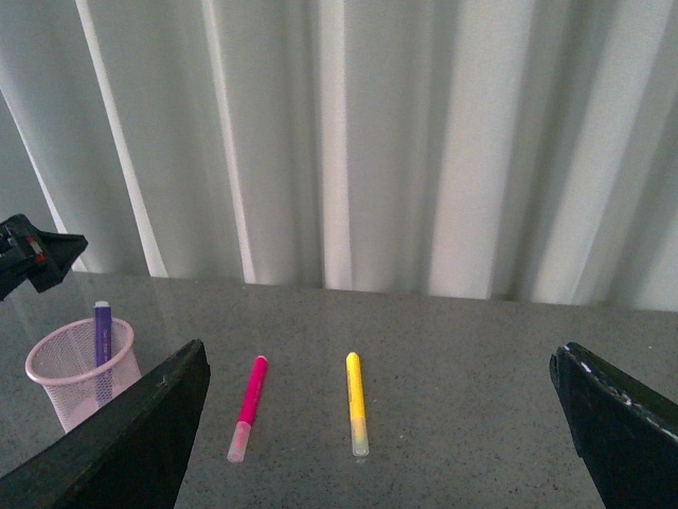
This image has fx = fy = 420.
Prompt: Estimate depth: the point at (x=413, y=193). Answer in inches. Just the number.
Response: 23.7

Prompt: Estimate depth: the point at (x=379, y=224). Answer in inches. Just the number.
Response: 24.0

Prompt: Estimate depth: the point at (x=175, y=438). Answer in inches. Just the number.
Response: 3.3

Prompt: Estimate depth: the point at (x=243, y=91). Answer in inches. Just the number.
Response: 20.7

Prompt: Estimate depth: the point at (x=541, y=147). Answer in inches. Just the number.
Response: 22.0

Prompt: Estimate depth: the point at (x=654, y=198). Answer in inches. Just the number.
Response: 22.5

